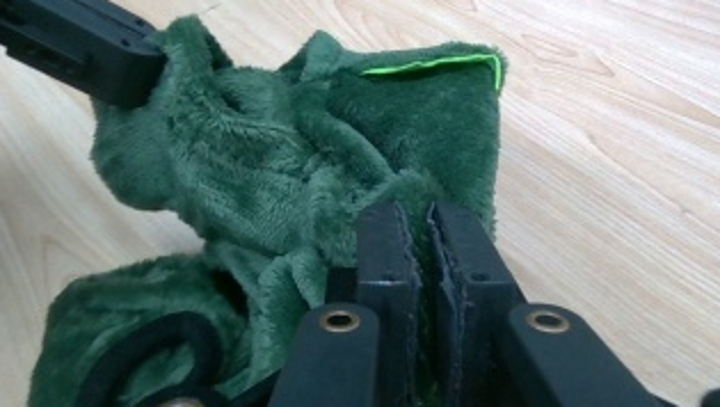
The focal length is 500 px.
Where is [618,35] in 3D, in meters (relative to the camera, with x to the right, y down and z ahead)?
(0.156, -0.102, 0.297)

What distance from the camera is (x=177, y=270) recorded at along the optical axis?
19.9cm

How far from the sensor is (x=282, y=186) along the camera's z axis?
13.3cm

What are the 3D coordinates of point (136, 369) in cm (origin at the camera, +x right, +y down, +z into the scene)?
(-7.5, 5.6, 16.6)

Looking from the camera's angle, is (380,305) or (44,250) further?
(44,250)

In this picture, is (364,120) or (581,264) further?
(581,264)

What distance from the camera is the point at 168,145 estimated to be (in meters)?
0.152

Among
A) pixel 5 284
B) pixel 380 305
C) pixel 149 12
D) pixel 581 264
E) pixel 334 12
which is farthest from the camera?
pixel 149 12

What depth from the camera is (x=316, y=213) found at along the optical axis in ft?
0.360

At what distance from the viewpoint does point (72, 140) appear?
0.291m

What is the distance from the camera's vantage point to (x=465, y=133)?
0.398 ft

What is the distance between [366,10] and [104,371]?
0.273 meters

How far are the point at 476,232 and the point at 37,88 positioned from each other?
0.338 metres

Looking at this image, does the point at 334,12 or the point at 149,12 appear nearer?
the point at 334,12

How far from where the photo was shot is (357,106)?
0.146 meters

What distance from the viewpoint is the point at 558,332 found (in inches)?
2.66

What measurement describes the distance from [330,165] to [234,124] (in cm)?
3.3

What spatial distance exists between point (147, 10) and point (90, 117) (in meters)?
0.114

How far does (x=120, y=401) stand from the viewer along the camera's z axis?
159 mm

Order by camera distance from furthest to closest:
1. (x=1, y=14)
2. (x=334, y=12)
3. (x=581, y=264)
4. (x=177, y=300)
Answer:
(x=334, y=12) > (x=581, y=264) > (x=177, y=300) > (x=1, y=14)

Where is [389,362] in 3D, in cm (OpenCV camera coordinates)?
(0.5, 2.5, 7.8)

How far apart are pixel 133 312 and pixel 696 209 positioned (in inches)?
9.45

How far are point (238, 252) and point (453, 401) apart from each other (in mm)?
93
